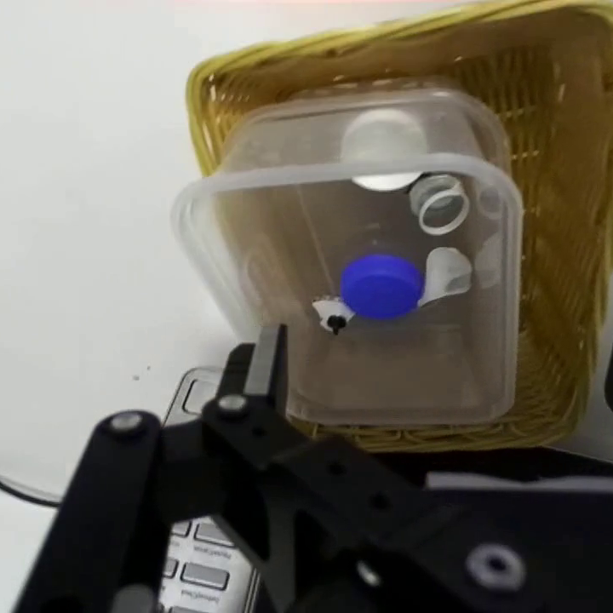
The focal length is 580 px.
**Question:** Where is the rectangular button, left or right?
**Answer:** left

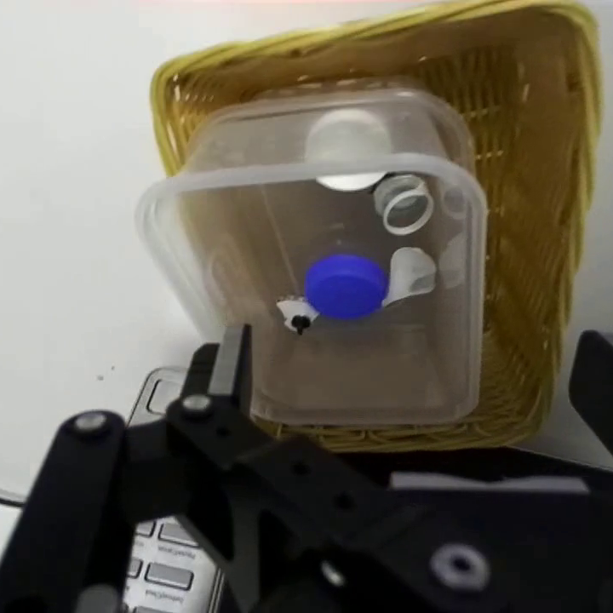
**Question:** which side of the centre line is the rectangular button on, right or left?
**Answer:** left

